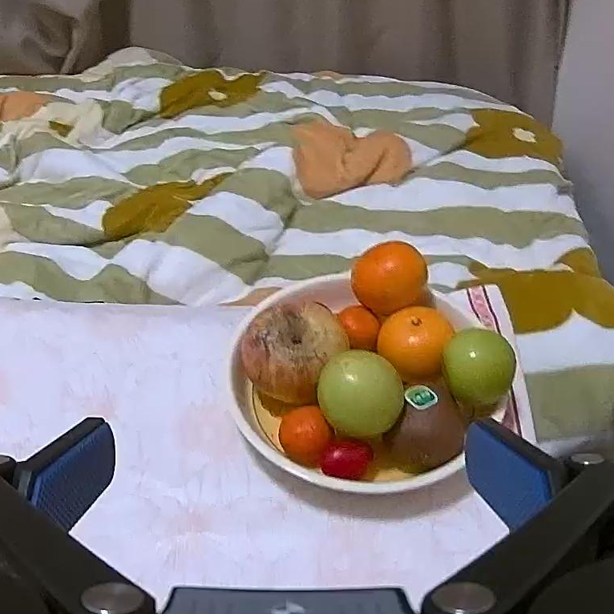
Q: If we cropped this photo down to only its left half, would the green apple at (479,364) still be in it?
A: no
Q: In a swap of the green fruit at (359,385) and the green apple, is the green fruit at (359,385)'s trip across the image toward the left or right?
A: right
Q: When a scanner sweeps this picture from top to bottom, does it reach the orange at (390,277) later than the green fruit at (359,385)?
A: no
